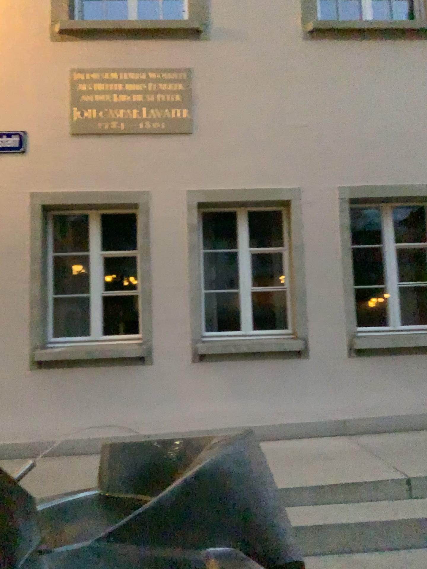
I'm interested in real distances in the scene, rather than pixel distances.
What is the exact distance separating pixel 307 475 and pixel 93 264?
2.68 metres

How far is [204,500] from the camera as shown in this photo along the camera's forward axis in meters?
1.22

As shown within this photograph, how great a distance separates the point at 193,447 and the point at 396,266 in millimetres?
3642

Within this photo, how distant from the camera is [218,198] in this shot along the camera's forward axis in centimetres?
450

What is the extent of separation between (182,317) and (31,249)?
1.52 meters

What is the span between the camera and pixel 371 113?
183 inches

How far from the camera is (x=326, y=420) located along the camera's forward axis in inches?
168

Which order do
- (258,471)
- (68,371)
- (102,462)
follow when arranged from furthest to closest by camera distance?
1. (68,371)
2. (102,462)
3. (258,471)

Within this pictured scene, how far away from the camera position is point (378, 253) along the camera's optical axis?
4.67 metres

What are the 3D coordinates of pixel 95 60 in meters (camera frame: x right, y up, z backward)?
(-1.13, 2.10, -4.57)

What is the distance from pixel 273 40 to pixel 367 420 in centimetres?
374

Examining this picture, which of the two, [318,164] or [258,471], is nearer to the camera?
[258,471]

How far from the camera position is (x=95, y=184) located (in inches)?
175

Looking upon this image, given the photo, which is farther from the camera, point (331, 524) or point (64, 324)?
point (64, 324)

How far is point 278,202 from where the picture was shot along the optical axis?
4652 mm

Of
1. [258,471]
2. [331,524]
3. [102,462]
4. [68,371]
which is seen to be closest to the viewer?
[258,471]

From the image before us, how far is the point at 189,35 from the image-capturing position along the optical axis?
4648 millimetres

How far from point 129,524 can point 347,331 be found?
11.4ft

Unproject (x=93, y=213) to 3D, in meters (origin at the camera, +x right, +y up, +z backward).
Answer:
(-1.16, 0.63, -4.63)

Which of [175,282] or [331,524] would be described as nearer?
[331,524]

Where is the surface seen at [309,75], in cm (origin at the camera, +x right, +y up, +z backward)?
(95, 199, -466)

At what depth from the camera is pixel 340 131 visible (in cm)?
461

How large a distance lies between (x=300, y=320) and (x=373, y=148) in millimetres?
1818
